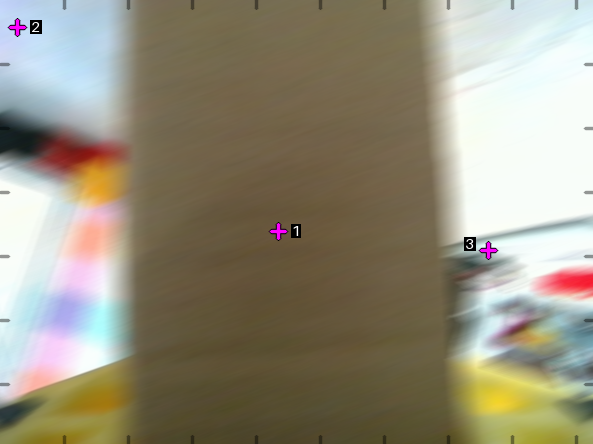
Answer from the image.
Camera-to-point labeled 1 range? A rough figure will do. 6 cm.
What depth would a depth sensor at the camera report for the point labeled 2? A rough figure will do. 18 cm.
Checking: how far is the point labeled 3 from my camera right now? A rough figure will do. 42 cm.
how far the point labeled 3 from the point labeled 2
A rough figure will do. 45 cm.
